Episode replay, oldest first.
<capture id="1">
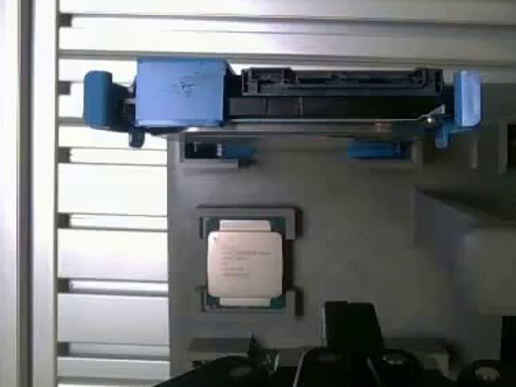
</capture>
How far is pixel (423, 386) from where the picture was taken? 3.8 inches
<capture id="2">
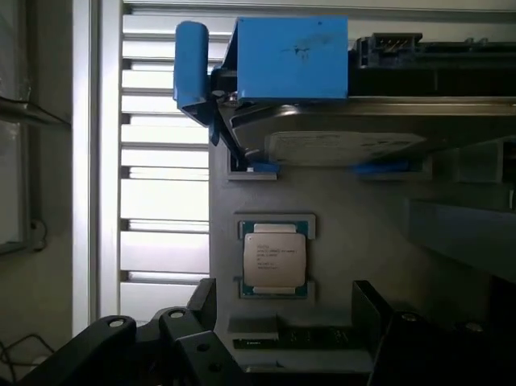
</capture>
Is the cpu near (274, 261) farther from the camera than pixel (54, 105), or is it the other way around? pixel (54, 105)
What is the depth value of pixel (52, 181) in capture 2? 41.4 inches
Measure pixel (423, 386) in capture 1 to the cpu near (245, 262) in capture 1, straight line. 8.2 inches
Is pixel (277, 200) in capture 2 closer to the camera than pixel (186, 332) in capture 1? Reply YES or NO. YES
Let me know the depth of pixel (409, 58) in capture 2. 3.1 inches
